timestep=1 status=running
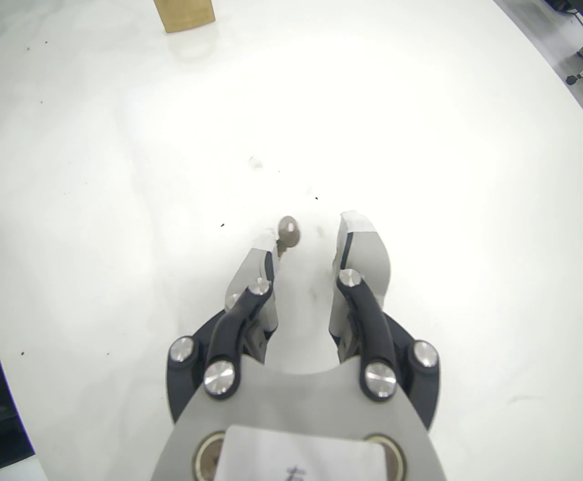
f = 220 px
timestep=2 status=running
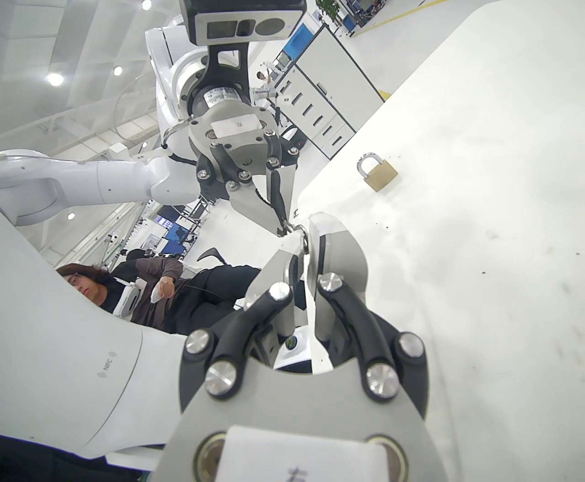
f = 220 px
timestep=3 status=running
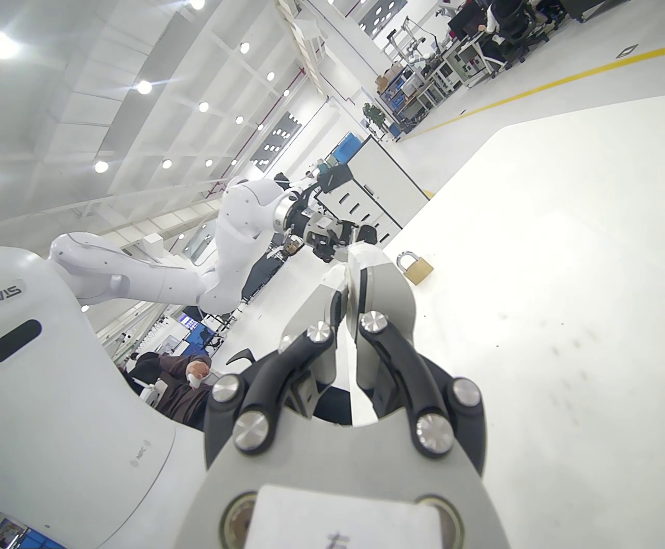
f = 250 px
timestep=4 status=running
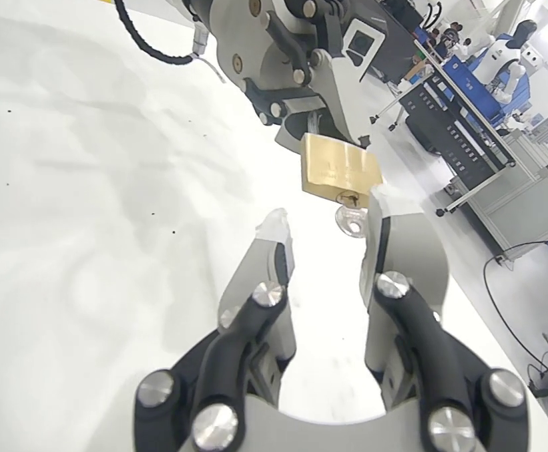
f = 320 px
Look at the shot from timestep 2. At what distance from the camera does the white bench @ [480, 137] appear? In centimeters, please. approximately 25.1 cm
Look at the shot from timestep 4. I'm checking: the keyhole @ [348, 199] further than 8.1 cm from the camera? yes
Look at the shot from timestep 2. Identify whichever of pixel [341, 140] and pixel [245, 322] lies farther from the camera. pixel [341, 140]
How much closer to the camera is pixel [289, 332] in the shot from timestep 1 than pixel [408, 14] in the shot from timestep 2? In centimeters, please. 314.7 cm
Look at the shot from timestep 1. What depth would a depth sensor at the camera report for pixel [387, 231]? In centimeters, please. approximately 18.0 cm
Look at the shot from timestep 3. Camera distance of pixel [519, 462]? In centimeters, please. approximately 17.1 cm
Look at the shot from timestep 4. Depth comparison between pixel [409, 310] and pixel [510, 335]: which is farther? pixel [510, 335]
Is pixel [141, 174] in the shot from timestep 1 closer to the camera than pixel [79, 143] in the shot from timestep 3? yes
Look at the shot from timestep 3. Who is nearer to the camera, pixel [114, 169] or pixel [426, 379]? pixel [426, 379]
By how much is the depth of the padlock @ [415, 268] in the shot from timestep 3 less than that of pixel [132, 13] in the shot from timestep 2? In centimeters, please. 294.2 cm
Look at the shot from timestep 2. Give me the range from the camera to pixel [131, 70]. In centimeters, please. approximately 430.9 cm
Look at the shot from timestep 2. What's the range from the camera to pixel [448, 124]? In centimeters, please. approximately 30.5 cm
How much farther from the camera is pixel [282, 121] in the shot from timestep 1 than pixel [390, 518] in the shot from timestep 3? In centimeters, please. 16.1 cm
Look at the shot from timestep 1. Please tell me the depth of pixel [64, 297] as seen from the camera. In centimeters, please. approximately 15.2 cm
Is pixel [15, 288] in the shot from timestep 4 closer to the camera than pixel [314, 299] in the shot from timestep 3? no
